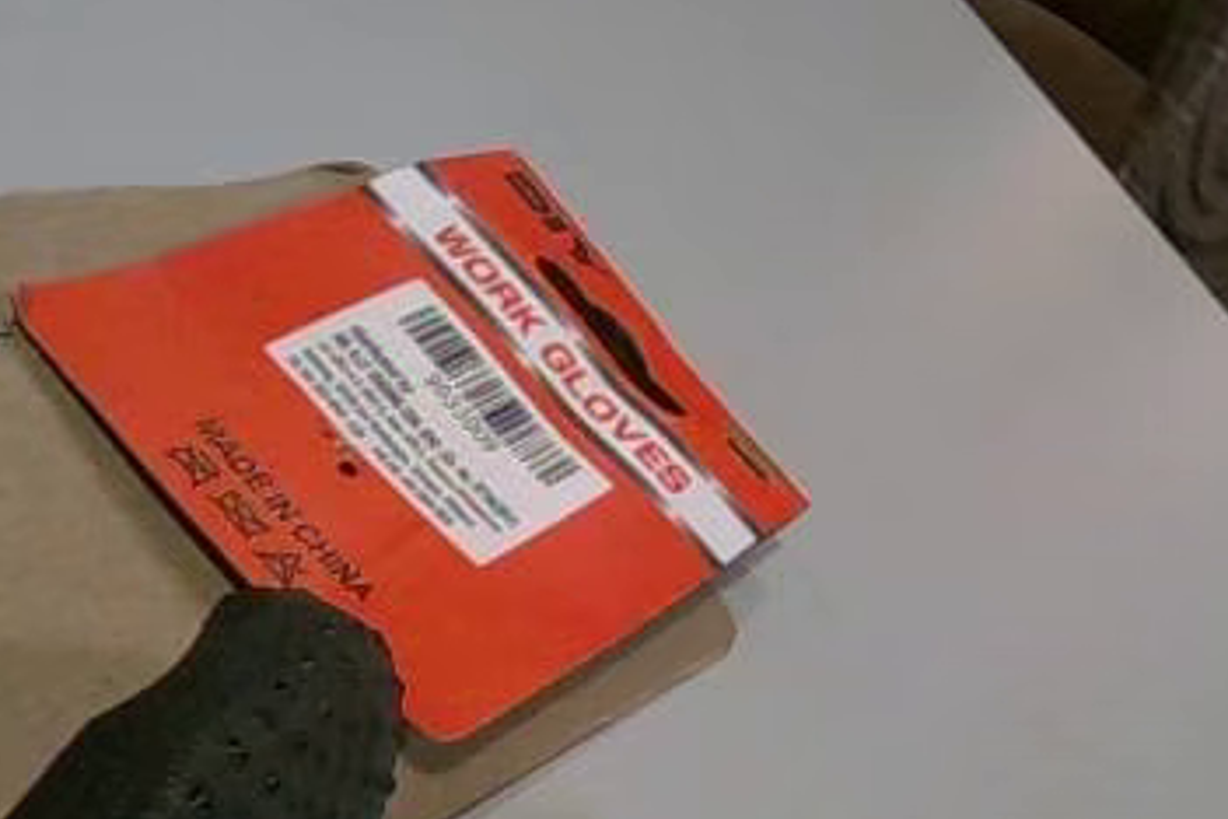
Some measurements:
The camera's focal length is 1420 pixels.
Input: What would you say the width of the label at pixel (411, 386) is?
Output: 34 mm.
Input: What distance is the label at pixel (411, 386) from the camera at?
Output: 152 mm.
